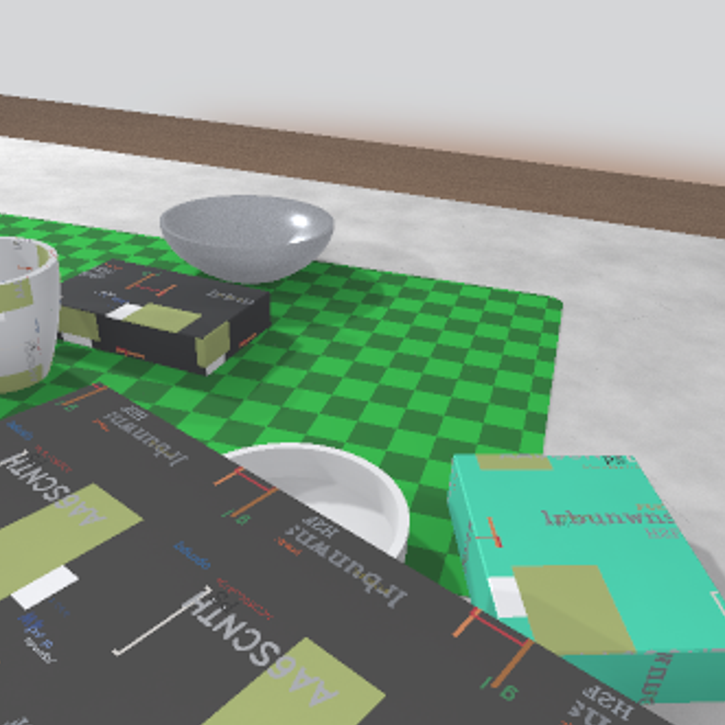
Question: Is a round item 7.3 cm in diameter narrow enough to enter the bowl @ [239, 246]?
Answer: yes

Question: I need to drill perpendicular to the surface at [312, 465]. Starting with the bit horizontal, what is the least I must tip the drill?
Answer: 2°

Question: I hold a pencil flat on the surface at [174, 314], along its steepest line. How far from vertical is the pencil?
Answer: 90°

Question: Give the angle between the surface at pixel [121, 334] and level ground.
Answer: 90°

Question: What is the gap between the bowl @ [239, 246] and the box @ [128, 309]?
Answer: 2.6 cm

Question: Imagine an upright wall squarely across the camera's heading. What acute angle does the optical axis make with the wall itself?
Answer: 62°

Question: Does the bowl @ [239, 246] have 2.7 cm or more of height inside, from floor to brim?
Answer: yes

